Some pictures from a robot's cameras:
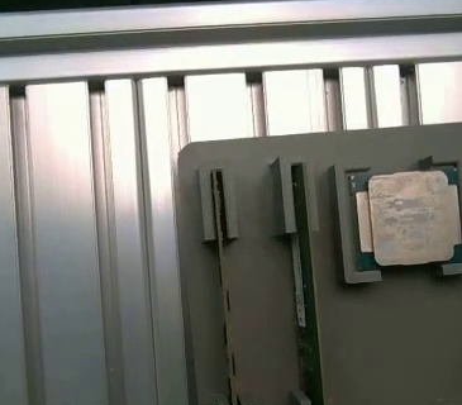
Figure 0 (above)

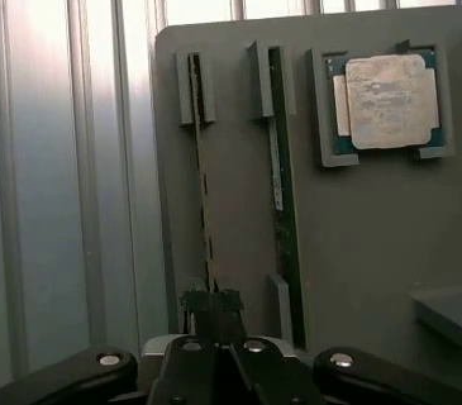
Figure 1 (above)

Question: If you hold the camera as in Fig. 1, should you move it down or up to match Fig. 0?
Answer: up

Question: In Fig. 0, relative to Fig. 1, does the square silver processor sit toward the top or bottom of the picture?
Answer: bottom

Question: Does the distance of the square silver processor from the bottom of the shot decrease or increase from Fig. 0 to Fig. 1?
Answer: increase

